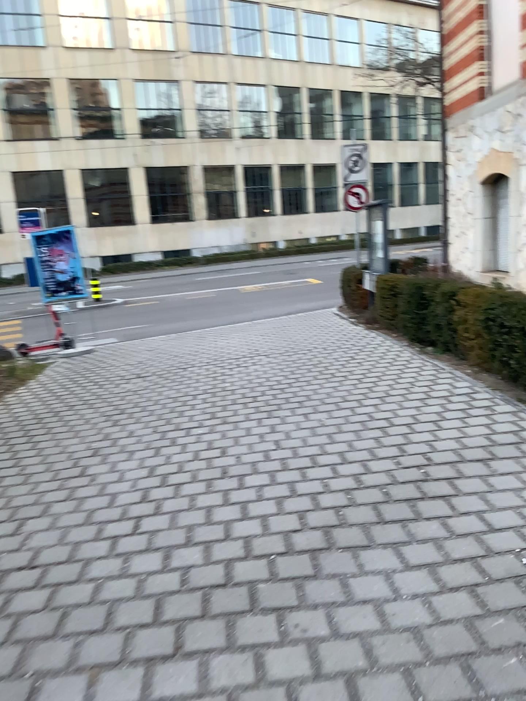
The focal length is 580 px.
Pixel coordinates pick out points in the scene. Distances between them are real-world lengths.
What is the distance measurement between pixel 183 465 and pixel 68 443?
1.28m

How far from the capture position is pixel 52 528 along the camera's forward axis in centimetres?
327

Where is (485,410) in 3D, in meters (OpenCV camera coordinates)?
(1.74, 0.53, 4.55)

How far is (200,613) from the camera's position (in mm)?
2381

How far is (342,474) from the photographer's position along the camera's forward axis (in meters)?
3.62

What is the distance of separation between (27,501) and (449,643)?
8.77ft

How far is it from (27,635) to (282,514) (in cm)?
135

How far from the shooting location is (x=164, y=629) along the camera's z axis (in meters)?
2.30

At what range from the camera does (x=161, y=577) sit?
8.72 feet

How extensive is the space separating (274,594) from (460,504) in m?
1.20

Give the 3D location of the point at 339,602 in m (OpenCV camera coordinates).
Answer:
(0.32, 1.06, 2.38)

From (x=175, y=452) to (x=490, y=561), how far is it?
2.39 m

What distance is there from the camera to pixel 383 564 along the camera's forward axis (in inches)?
104

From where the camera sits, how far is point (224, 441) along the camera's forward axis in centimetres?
444

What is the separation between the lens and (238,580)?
102 inches

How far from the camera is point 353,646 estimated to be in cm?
212

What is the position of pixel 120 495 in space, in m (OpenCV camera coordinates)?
(-0.87, 0.95, 3.61)
